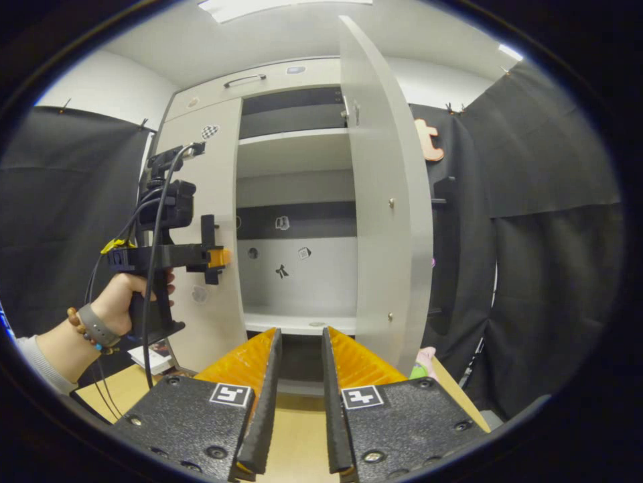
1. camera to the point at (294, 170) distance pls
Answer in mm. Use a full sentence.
The distance from the camera to the point at (294, 170) is 598 mm.
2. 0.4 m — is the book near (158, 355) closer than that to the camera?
no
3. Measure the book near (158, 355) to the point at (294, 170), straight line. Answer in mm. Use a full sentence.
Taking depth into account, the book near (158, 355) and the point at (294, 170) are 879 mm apart.
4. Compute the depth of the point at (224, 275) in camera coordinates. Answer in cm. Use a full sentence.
The distance between the lens and the point at (224, 275) is 39.0 cm.
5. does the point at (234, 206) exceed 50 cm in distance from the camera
no
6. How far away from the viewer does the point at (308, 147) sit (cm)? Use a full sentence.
The range from the camera to the point at (308, 147) is 43.3 cm.
